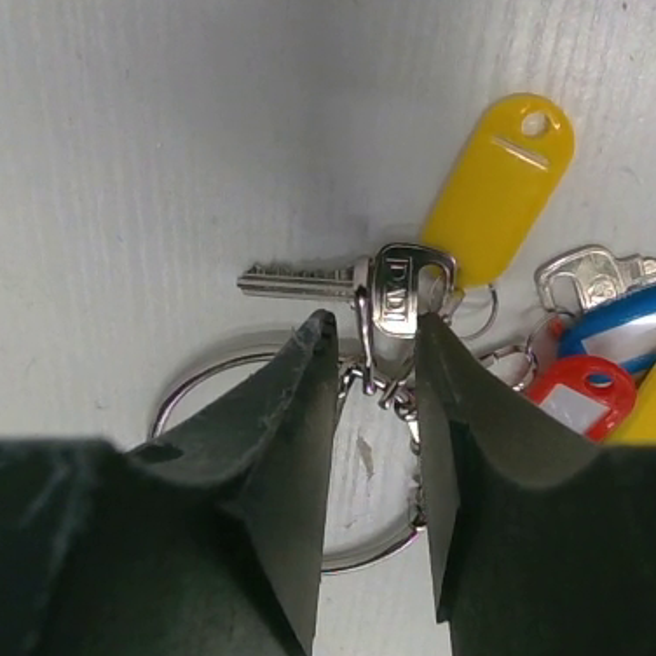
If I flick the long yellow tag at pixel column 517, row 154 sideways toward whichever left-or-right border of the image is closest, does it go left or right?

right

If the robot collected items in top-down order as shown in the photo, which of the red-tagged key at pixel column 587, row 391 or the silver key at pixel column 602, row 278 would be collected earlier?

the silver key

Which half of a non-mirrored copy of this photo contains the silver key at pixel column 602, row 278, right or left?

right

